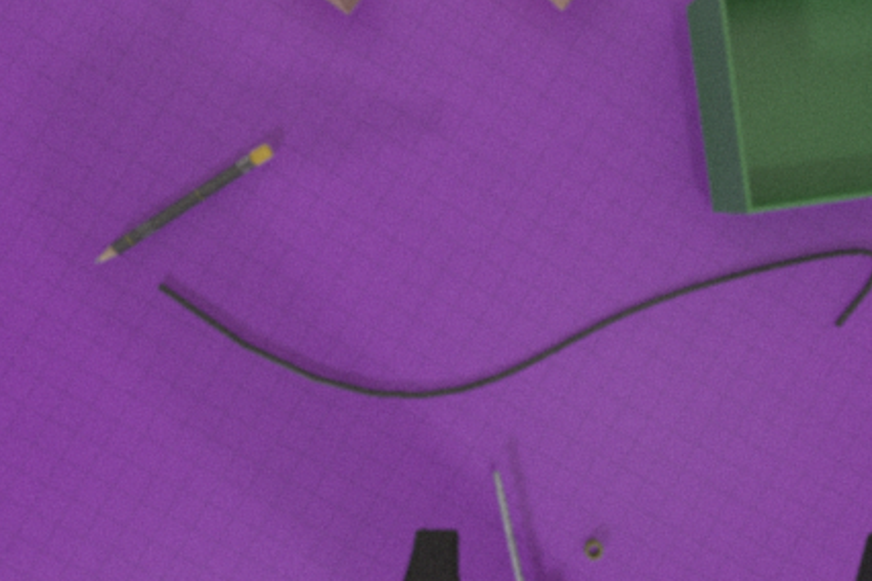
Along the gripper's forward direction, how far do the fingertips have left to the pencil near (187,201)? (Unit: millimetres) 267
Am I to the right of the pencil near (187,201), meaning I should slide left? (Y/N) Y.
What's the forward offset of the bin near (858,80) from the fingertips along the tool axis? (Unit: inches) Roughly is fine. 13
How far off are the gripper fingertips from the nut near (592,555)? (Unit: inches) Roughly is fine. 12
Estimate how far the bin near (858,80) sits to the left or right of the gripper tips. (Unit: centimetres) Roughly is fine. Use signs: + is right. +17
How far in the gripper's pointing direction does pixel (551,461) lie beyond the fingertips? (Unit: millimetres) 232
